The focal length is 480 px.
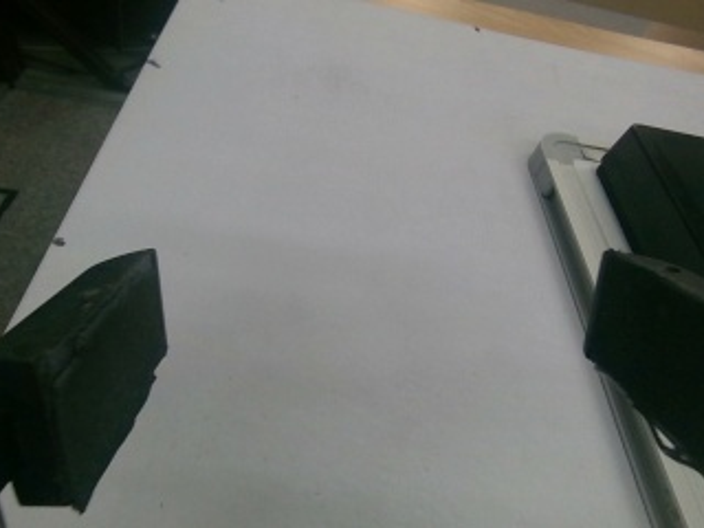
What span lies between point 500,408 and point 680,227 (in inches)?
4.22

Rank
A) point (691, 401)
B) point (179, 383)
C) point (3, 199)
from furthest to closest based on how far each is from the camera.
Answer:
point (3, 199) > point (179, 383) > point (691, 401)

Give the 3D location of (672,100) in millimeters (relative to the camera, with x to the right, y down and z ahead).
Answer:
(228, -117, 351)

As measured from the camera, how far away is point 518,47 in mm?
351

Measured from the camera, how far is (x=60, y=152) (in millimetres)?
1279

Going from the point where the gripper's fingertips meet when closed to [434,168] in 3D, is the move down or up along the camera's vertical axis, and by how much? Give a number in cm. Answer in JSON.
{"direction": "up", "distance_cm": 5.0}

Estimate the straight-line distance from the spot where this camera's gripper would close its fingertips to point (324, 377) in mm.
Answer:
65

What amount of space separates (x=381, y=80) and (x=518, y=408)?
0.20 meters

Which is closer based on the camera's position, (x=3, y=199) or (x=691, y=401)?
(x=691, y=401)

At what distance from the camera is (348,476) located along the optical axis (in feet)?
0.48

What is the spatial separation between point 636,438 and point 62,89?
172.1 centimetres

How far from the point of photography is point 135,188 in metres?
0.20

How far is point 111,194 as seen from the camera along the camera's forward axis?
19.0 centimetres

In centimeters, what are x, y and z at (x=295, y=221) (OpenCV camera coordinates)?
(-2.4, -1.8, 20.3)

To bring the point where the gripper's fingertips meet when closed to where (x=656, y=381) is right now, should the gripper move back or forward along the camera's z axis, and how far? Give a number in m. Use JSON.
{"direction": "back", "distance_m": 0.026}

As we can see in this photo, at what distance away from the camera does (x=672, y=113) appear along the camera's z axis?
339mm

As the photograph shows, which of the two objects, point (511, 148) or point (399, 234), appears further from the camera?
point (511, 148)

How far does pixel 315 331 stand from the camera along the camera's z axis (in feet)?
0.57

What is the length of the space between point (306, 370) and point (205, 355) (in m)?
0.04

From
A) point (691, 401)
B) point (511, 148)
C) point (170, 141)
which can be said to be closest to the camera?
point (691, 401)

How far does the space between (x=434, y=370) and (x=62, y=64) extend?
178.4cm

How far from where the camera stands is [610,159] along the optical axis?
0.24 meters

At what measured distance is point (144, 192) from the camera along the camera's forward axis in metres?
0.20

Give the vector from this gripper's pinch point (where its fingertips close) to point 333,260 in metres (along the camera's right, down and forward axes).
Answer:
(-0.012, -0.003, 0.083)

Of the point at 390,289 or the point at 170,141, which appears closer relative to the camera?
the point at 390,289

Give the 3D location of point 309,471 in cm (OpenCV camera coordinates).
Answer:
(-1.3, 6.3, 14.4)

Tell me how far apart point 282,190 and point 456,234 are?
0.265 ft
